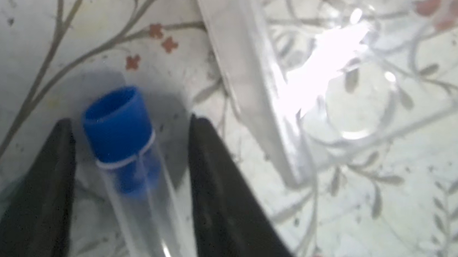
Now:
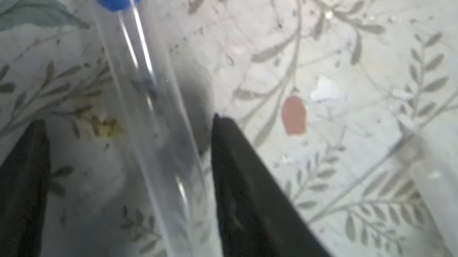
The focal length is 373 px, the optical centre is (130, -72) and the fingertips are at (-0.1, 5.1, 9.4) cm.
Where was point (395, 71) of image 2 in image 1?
[420, 222]
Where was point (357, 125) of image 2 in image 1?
out of view
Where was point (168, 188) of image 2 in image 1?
out of view
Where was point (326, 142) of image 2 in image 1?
out of view
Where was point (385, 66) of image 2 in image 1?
[408, 218]
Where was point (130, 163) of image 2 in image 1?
out of view
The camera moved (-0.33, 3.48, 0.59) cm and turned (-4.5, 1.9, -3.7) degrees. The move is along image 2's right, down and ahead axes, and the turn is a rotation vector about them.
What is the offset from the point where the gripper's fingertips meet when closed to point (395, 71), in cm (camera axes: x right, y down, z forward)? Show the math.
Match in image 1: (420, 222)
Lens distortion: small
Corrected for the turn = (420, 222) rotated by (4.5, -1.9, 3.7) degrees = (368, 187)
Parallax in y = 187 − 71 = 116 px
Pixels from centre = 187 − (-72) = 259 px
Depth = (focal length × move down − pixels from centre × move ahead) / parallax = (373 × 3.48 − 259 × 0.59) / 116 = (1298.04 − 152.81) / 116 = 1145.23 / 116 = 9.9 cm
Right of the camera ≈ 7.1 cm
Down from the camera ≈ 3.6 cm
Offset = (right, down, depth) − fingertips = (7.1, 3.6, 9.9) − (-0.1, 5.1, 9.4) = (7.2, -1.5, 0.5) cm
Would closing now pinch that exact spot? no
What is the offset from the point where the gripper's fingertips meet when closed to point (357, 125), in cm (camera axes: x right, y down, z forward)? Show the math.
Match in image 1: out of view, so can't triangulate
Depth ≈ 10.5 cm
Right of the camera ≈ 6.4 cm
Down from the camera ≈ 5.2 cm
Offset = (right, down, depth) − fingertips = (6.4, 5.2, 10.5) − (-0.1, 5.1, 9.4) = (6.5, 0.1, 1.1) cm
Would closing now pinch that exact spot? no
